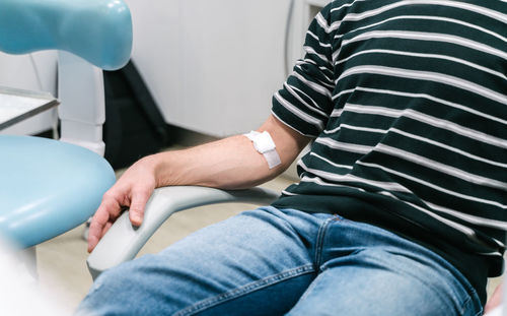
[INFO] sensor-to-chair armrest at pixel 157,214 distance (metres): 1.64
